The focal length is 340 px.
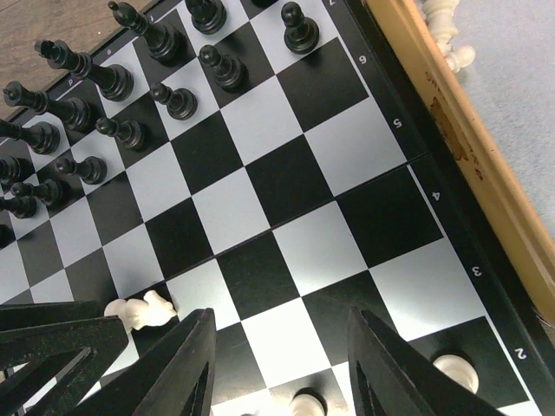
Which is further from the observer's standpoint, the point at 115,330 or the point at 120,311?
the point at 120,311

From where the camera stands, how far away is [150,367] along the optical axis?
0.062m

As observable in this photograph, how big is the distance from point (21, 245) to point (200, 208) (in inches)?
5.15

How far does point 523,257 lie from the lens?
10.8 centimetres

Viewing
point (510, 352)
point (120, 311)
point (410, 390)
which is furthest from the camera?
point (120, 311)

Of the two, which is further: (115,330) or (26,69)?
(26,69)

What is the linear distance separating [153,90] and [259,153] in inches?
2.15

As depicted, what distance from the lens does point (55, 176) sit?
7.89 inches

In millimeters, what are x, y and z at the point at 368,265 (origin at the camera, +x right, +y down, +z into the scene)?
(38, 24, 139)

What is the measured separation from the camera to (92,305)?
174 mm

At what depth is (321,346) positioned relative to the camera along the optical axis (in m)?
0.144

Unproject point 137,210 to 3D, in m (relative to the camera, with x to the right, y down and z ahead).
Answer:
(-0.073, 0.001, 0.179)

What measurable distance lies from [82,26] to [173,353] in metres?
0.239

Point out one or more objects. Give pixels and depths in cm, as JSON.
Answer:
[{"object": "knight", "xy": [139, 312], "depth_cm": 16.5}, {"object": "tan-rimmed tray", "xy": [451, 130], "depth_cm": 12.0}]

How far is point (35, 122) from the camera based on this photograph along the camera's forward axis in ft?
0.682

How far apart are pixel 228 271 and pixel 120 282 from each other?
6.5 centimetres

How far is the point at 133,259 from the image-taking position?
179 millimetres

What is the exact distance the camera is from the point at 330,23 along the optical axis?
14.8cm
